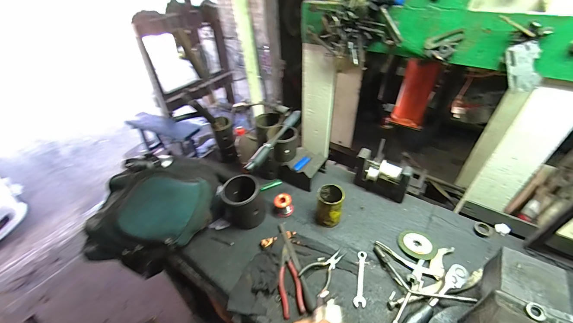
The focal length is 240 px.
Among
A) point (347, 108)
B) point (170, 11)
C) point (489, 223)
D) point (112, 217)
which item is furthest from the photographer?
point (170, 11)

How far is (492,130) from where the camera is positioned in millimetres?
949

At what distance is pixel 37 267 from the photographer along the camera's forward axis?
191.2 centimetres

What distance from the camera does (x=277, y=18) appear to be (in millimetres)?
2034

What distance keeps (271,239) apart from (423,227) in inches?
18.21

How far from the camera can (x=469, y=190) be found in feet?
2.747

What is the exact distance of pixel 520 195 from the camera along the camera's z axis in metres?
1.088

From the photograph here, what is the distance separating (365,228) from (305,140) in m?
0.526

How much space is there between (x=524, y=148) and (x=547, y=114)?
0.334ft

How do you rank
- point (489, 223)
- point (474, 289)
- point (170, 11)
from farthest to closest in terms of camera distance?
1. point (170, 11)
2. point (489, 223)
3. point (474, 289)

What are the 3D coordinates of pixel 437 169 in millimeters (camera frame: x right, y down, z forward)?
(1347, 72, 2184)

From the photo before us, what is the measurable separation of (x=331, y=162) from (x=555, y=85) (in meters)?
1.039

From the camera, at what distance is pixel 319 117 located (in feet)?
3.383

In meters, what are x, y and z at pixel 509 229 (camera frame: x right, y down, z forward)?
(0.644, 0.195, 0.705)

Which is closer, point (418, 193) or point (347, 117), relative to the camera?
point (418, 193)

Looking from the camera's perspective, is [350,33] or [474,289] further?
[350,33]

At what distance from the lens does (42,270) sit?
1.909 meters

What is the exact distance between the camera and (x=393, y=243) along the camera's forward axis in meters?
0.695

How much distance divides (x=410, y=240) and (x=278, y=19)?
1.985m

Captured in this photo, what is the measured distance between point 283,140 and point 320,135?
0.403 meters

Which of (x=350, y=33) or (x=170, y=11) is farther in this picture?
(x=170, y=11)

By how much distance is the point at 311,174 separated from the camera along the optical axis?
2.704ft

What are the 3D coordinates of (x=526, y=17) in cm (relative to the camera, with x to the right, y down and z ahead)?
(51.8, -31.0, 52.8)
